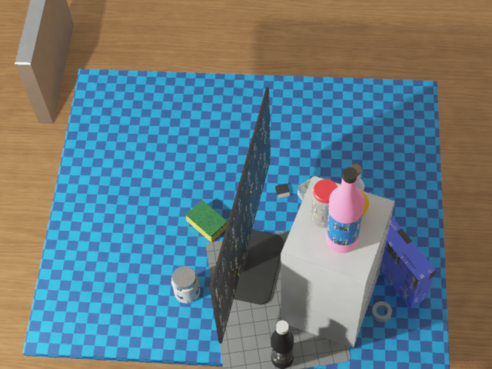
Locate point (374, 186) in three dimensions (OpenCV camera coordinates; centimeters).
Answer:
(38.2, 0.6, 273.9)

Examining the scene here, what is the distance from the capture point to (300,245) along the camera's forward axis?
2.18 meters

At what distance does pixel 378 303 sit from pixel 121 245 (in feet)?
2.47

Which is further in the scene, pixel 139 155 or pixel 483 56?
pixel 483 56

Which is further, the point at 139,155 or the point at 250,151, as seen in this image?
the point at 139,155

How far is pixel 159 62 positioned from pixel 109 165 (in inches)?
51.95

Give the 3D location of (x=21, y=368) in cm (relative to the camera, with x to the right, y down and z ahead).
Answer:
(-81.3, 66.8, 335.5)

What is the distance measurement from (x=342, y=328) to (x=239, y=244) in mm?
350

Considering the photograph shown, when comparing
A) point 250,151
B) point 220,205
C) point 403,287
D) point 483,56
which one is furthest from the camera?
point 483,56

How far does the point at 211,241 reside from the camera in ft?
8.71

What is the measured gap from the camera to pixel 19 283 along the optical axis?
11.571 feet

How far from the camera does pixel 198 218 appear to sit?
8.726 ft

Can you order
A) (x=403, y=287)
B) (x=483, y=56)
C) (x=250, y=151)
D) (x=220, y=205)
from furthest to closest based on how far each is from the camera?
(x=483, y=56)
(x=220, y=205)
(x=403, y=287)
(x=250, y=151)

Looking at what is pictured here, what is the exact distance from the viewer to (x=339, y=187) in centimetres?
198.9

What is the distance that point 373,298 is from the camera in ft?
8.40

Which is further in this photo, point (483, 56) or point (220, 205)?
point (483, 56)

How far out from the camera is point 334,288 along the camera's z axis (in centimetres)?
221.1

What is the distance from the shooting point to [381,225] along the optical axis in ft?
7.21

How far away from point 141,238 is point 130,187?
0.18 metres

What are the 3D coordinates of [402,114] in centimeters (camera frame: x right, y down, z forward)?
(48.5, -21.8, 286.6)

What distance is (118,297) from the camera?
2.59m

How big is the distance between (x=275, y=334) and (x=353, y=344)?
0.26 metres

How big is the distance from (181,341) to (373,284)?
0.56 m
